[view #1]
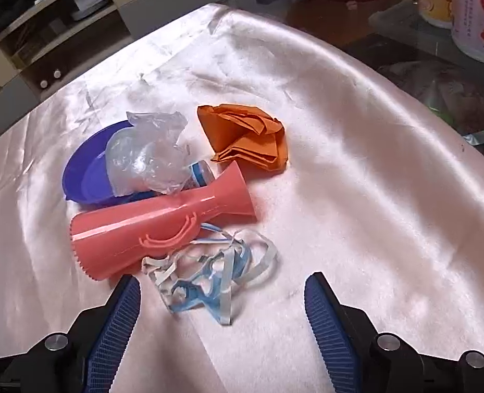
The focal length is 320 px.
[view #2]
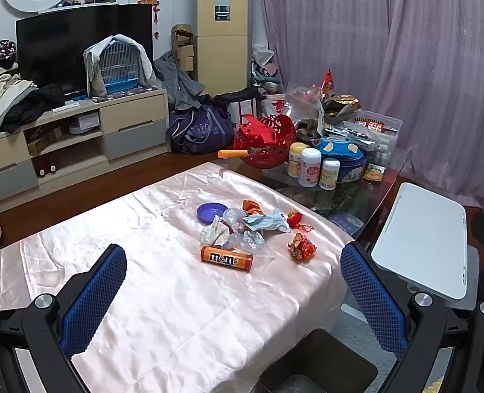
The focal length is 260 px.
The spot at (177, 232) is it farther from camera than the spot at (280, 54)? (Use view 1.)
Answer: no
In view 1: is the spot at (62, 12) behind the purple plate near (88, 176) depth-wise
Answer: yes
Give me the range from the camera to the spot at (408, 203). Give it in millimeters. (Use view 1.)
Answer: 134 millimetres
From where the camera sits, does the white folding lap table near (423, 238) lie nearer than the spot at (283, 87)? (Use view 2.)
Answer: yes
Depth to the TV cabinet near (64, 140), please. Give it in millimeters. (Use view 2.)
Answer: 1373 millimetres
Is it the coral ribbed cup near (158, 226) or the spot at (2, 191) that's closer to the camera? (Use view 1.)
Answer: the coral ribbed cup near (158, 226)
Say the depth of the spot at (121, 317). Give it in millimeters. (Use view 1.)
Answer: 93 millimetres
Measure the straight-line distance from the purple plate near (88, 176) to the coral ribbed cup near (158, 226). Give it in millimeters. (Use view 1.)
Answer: 109 millimetres
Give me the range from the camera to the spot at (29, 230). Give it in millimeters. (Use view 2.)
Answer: 1082 millimetres
